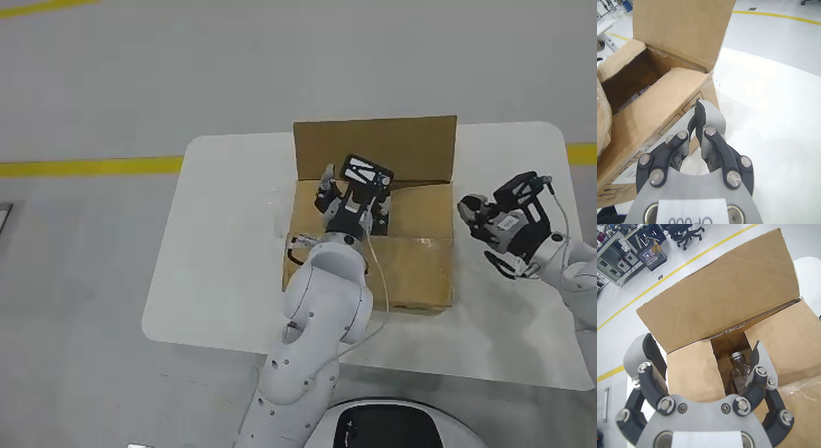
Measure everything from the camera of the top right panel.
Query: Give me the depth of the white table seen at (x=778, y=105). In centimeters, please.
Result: 25.1 centimeters
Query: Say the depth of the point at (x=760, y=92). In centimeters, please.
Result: 27.5 centimeters
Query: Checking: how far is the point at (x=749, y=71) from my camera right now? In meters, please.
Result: 0.311 meters
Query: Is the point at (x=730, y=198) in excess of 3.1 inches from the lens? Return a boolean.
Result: false
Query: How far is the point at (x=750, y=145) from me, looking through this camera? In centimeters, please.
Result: 22.9 centimeters
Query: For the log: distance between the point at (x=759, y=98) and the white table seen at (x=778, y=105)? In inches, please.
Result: 1.7 inches
